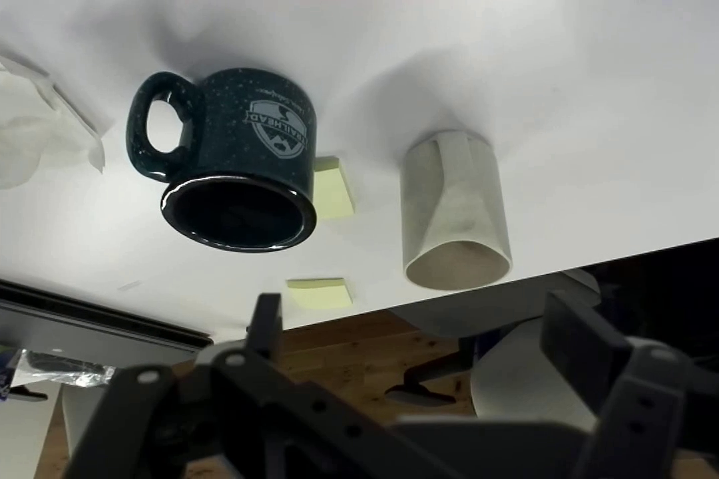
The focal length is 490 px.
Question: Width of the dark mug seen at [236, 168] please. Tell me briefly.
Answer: Probably around 0.113 m.

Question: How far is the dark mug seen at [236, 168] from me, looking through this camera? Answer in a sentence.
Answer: The camera is 0.286 m from the dark mug seen at [236, 168].

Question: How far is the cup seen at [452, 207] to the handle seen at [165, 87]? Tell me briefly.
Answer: Roughly 0.203 m in a straight line.

